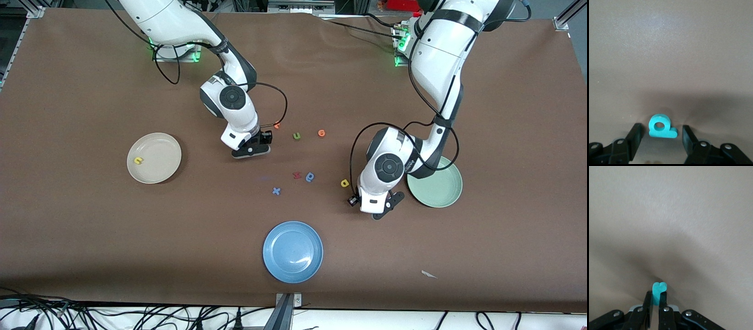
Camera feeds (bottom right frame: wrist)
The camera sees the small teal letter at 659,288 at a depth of 148 millimetres.
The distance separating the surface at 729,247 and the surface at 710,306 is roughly 77 millimetres.
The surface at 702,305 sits 166 millimetres from the camera.
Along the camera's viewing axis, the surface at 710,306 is 167 millimetres out.
